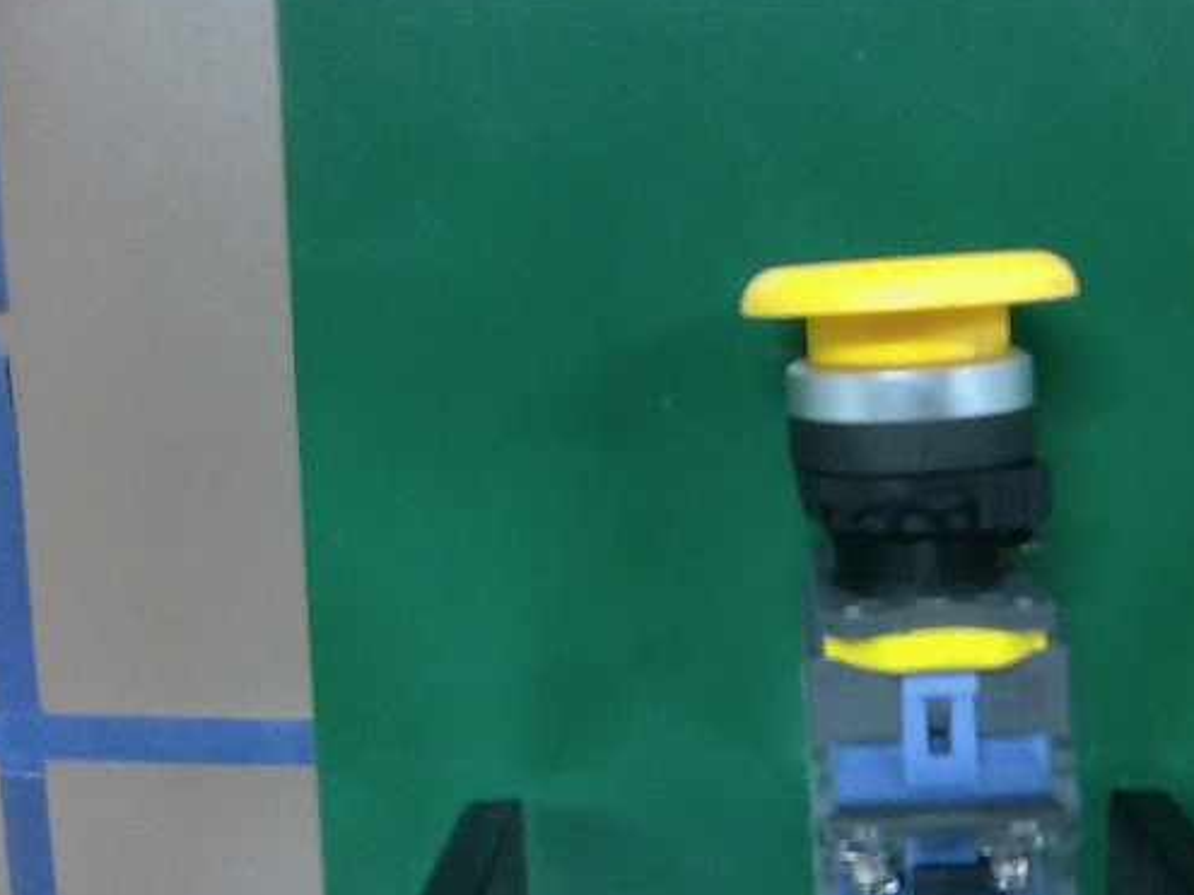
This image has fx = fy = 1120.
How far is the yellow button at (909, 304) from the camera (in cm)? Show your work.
Real span ≈ 1.3 cm
Edges: (907, 256), (913, 365)
Span in pixels = √((913 - 907)² + (365 - 256)²) = 109 px
Distance = focal length · real span / span in pixels = 1120 · 1.3 / 109 = 13.4 cm
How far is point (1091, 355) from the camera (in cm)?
14.6
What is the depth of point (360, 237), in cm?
14.5
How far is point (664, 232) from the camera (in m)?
0.14
